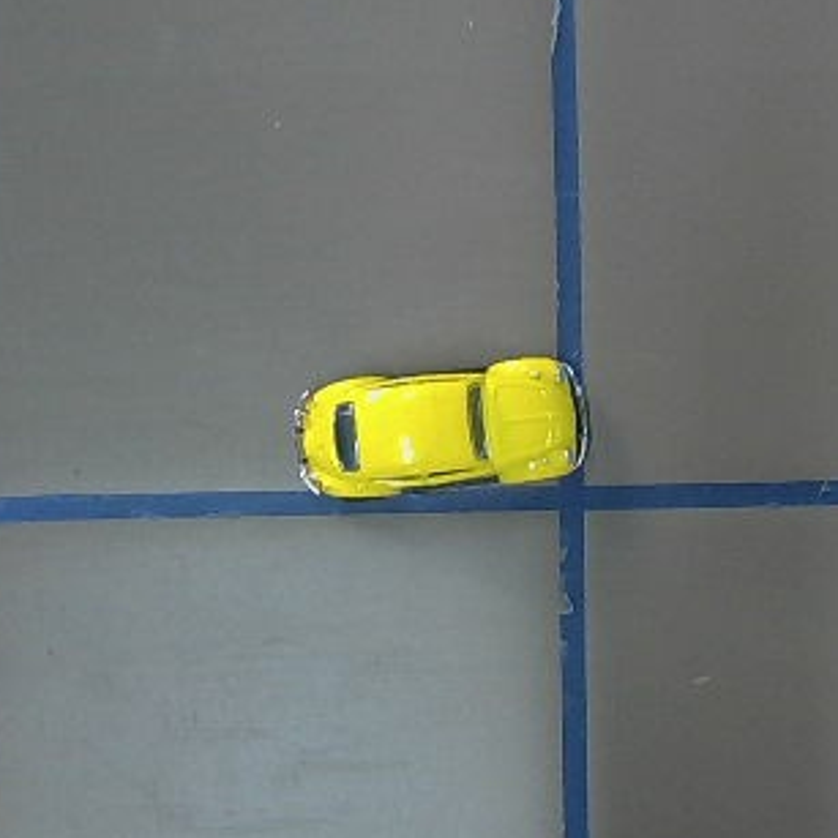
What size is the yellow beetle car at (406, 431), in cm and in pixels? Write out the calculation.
Real size ~ 11.3 cm
Edges: (296, 443), (586, 413)
Size in the image = sqrt((586 - 296)**2 + (443 - 413)**2) = 292 px
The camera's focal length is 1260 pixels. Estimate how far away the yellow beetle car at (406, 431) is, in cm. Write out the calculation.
Depth = focal length * real size / size in the image = 1260 * 11.3 / 292 = 48.8 cm
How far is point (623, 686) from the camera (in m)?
0.508
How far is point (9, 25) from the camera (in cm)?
50.3
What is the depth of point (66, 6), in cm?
50.3
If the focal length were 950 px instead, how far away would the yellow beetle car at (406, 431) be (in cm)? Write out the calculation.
Depth = focal length * real size / size in the image = 950 * 11.3 / 292 = 36.8 cm
